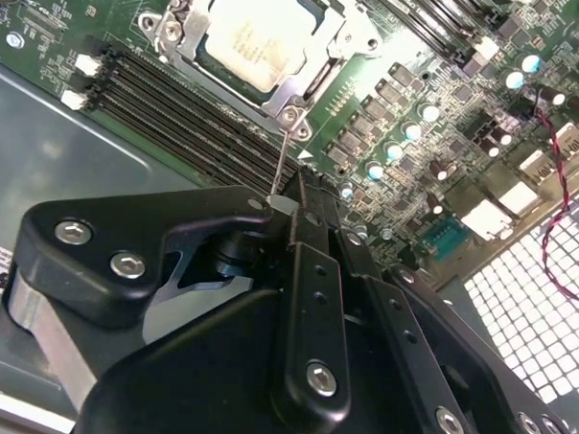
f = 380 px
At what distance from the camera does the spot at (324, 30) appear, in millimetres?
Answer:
About 175 millimetres.
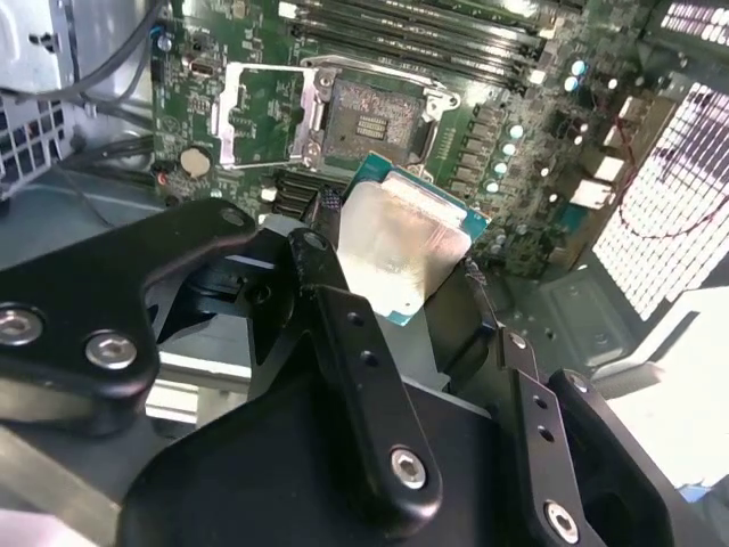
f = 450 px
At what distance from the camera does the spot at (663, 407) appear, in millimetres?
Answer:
About 236 millimetres.
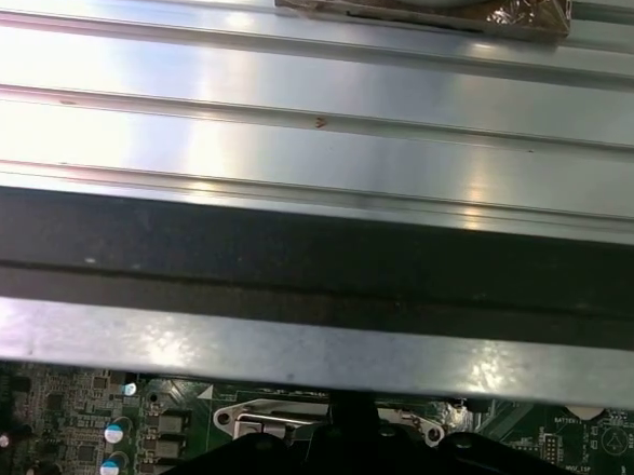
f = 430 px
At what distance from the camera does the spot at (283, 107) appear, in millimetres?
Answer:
About 229 millimetres.
